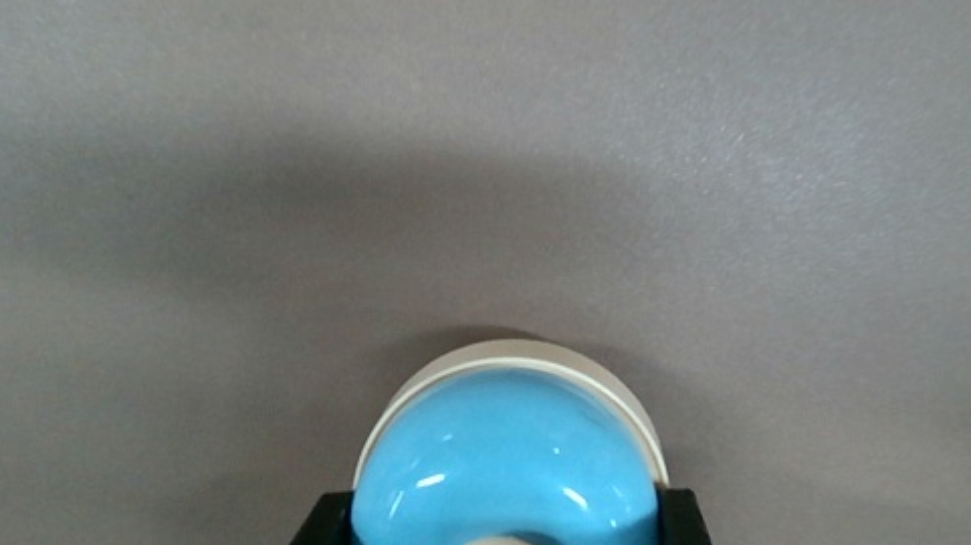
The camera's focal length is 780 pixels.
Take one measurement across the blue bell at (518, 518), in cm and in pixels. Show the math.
Real size ≈ 5.4 cm
Opposite edges: (353, 507), (657, 529)
Apparent size = √((657 - 353)² + (529 - 507)²) = 305 px
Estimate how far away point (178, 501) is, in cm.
17.7
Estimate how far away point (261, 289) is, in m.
0.174
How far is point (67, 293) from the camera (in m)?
0.173
